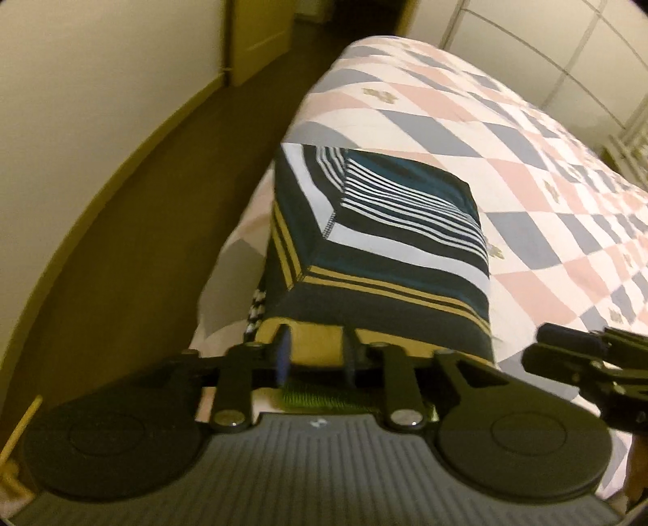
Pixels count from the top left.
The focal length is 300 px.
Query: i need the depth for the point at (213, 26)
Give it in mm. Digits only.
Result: 1130
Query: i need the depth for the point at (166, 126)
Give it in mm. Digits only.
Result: 1203
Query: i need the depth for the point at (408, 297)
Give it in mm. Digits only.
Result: 222
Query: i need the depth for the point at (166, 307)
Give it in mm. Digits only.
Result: 863
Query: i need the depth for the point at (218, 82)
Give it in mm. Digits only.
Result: 1478
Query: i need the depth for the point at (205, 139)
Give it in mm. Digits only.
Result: 1283
